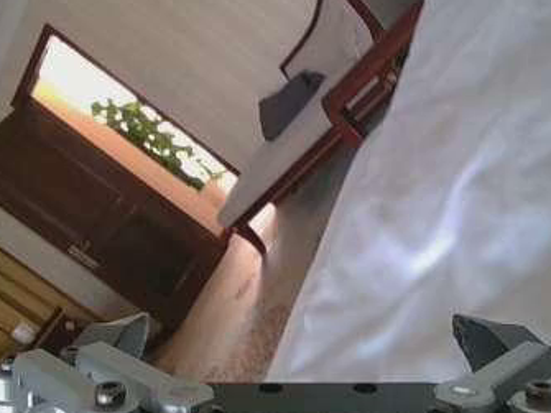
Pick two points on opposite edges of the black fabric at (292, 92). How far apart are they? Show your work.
Physical size ≈ 43.7 cm
Edges: (262, 127), (311, 71)
Size in pixels = √((311 − 262)² + (127 − 71)²) = 74 px
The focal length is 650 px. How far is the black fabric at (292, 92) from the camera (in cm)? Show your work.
Distance = focal length × physical size ÷ size in pixels = 650 × 43.7 ÷ 74 = 383.9 cm
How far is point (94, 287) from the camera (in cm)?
462.7
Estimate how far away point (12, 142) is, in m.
4.761
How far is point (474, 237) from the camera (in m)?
0.415
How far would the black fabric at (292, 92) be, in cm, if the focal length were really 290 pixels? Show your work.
Distance = focal length × physical size ÷ size in pixels = 290 × 43.7 ÷ 74 = 171.3 cm
